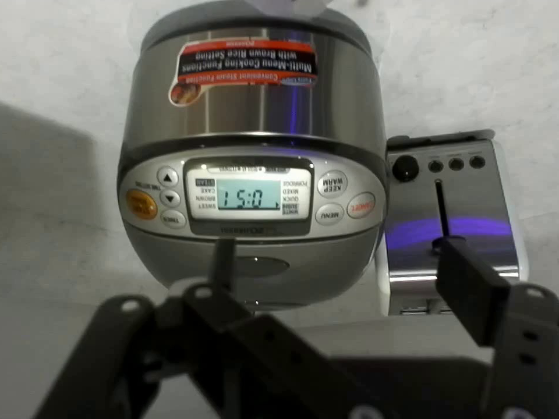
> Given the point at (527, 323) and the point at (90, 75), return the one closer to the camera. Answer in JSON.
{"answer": "point at (527, 323)"}
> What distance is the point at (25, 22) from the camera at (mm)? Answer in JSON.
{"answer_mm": 360}
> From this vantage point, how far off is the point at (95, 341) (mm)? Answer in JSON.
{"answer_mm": 95}
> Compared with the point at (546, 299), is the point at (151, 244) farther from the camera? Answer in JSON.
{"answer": true}
